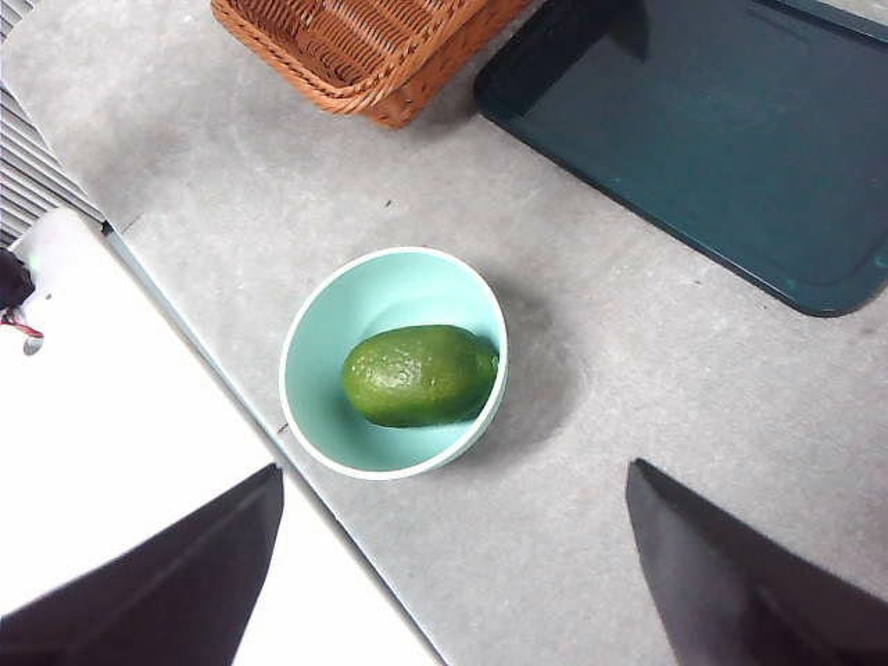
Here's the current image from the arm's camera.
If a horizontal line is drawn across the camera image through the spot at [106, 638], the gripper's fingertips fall above it.
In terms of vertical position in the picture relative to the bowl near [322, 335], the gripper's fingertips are further down.
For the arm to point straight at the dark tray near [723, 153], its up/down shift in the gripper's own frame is 3.8 cm up.
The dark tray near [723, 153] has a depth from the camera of 34.8 cm.
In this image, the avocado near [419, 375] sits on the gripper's left.
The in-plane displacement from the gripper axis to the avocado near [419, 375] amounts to 1.8 cm left and 5.7 cm down.
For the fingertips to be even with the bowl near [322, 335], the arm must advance 21.2 cm.
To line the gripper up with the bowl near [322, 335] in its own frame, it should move 7.2 cm left and 5.3 cm down.
